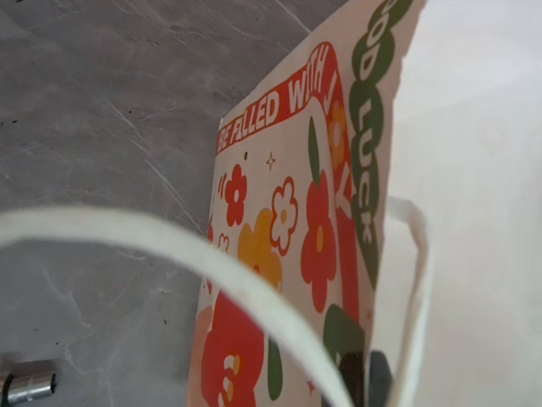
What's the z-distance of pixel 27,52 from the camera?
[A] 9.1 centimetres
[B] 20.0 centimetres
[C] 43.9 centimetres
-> C
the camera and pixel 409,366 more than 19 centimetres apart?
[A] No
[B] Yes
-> A
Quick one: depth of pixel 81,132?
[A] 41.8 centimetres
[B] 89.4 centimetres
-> A
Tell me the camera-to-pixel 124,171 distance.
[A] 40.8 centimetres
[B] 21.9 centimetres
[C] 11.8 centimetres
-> A
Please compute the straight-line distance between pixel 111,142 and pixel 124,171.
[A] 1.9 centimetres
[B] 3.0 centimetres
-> B
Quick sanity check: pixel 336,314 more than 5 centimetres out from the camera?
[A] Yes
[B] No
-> A
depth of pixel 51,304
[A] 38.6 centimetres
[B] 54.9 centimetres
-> A
